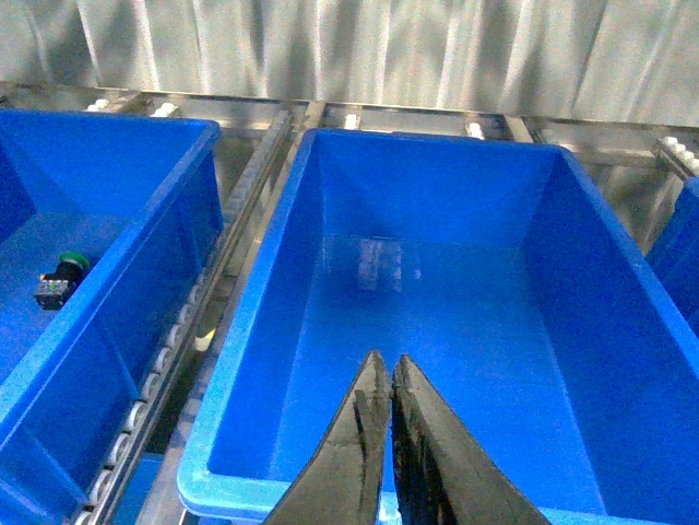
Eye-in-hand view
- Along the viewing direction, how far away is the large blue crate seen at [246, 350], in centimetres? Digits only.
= 32.2
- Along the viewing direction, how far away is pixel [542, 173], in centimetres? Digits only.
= 61.9
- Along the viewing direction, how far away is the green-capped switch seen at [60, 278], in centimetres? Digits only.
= 55.3
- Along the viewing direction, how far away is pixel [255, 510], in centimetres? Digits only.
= 22.4
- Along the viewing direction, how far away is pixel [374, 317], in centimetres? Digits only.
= 57.7
